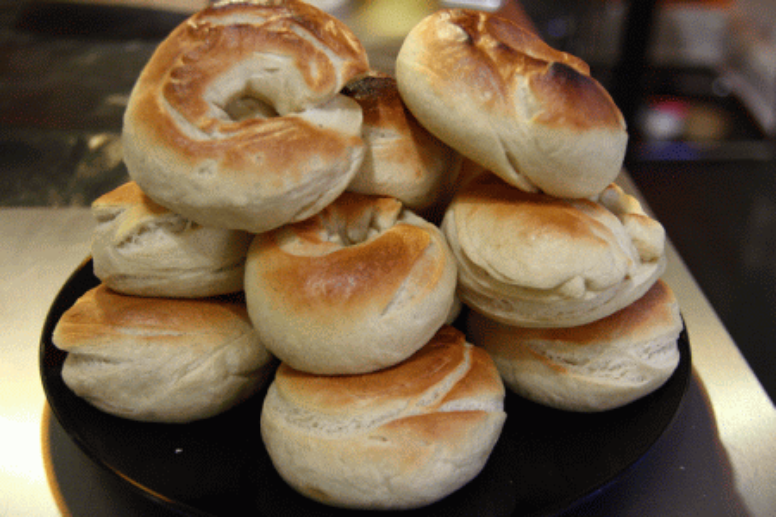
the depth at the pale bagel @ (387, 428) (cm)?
41.9cm
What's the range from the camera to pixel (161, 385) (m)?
0.456m
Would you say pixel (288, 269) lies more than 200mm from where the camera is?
yes
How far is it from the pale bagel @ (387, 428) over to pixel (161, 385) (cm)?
10.7cm
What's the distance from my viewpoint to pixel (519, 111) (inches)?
17.1in
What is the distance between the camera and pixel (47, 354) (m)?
0.485m
